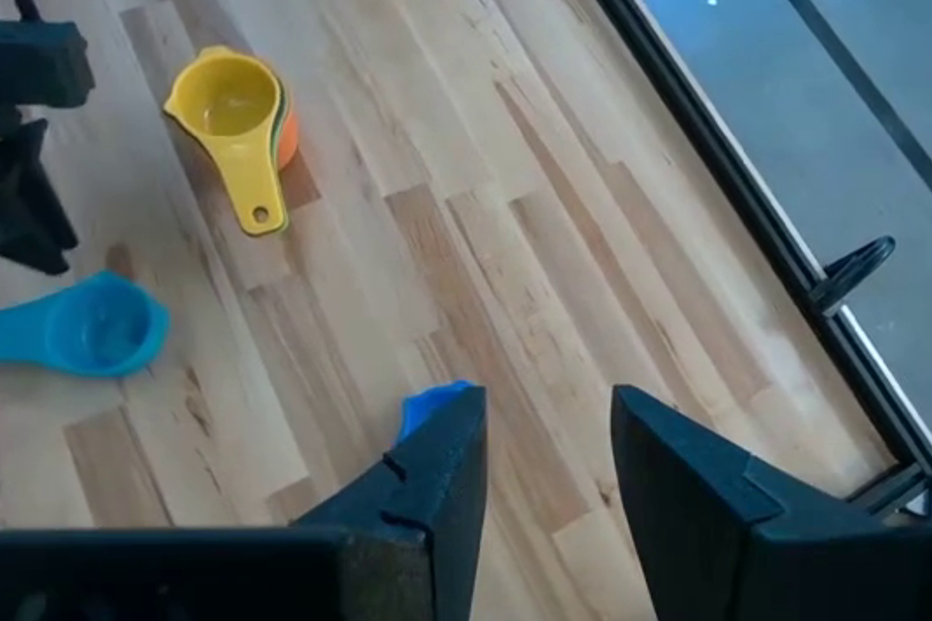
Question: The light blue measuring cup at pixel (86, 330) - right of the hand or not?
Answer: No

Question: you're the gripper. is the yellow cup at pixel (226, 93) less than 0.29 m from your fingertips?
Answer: No

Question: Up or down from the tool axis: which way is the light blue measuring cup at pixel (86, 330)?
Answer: Down

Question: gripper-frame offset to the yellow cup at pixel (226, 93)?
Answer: 220 mm left, then 62 mm up, then 360 mm forward

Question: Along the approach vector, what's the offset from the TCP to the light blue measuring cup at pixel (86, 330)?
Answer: 259 mm

